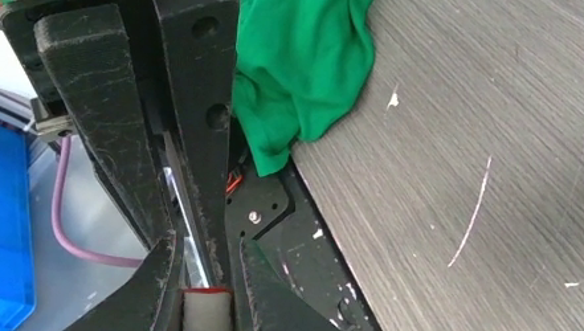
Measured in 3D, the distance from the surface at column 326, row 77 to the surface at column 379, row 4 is 8.9 centimetres.
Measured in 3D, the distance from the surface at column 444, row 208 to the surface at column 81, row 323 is 35.4 centimetres.
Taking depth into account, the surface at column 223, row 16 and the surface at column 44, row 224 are 67.9 centimetres apart.
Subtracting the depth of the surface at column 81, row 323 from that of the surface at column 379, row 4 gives 43.5 centimetres.
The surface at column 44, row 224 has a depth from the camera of 74.0 centimetres.
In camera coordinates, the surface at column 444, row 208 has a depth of 41.0 centimetres.
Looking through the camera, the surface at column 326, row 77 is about 48.6 centimetres away.
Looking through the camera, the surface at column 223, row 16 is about 15.1 centimetres away.
